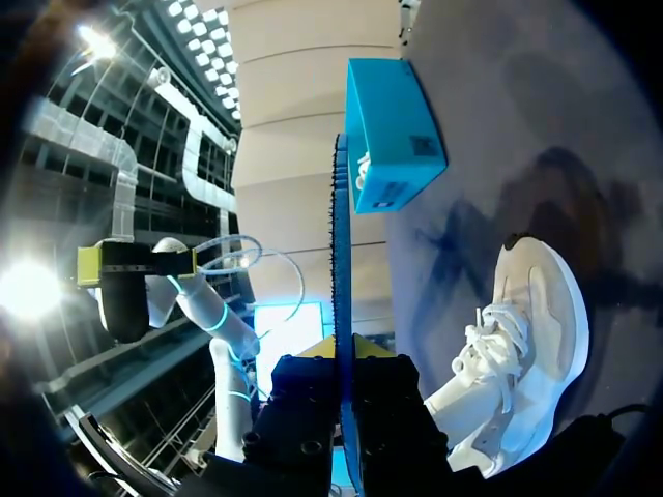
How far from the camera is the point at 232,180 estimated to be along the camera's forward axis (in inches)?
67.54

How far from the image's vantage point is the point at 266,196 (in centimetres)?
180.0

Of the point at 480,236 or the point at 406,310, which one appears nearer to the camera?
the point at 480,236

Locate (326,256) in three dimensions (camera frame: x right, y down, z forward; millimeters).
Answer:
(-175, 13, 1990)

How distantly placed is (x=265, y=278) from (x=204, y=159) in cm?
514.4

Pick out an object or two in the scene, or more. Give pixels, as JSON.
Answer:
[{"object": "insole", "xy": [339, 238]}]

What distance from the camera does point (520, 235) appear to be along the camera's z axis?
146mm

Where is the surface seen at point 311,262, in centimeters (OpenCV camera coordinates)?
(-32.0, 7.0, 199.8)

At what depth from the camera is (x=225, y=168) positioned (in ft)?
18.975

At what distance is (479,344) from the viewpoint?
0.498 ft

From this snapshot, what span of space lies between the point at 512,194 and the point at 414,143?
0.647 feet

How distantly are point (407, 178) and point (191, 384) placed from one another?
6721 millimetres

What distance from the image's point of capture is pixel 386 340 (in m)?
2.166

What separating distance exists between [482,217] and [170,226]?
5.916 m

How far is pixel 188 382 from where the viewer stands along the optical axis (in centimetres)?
391.8

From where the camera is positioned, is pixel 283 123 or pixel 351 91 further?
pixel 283 123

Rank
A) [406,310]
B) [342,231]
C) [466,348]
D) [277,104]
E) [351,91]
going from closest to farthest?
[342,231], [466,348], [351,91], [406,310], [277,104]

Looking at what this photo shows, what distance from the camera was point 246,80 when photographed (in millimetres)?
1532
